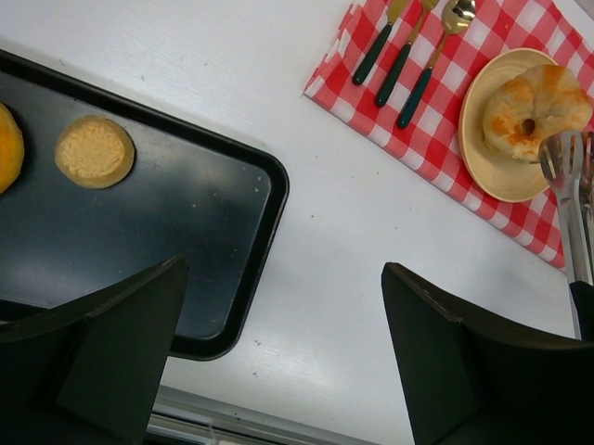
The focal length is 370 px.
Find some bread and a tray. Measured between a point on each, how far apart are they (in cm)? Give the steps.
Bread: at (543, 102), depth ≈ 41.3 cm
Tray: at (202, 195), depth ≈ 39.8 cm
Offset in the image plane ≈ 40.0 cm
Depth offset = 41.3 - 39.8 = 1.5 cm
Straight-line distance = sqrt(offset in the image plane^2 + depth offset^2) = sqrt(40.0^2 + 1.5^2) = 40.0 cm
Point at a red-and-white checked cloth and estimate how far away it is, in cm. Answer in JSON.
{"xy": [506, 25], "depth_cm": 47.1}
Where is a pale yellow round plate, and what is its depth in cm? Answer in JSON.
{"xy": [512, 181], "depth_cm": 51.1}
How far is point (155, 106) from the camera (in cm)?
37.1
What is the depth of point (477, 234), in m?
0.520
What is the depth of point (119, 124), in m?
0.362
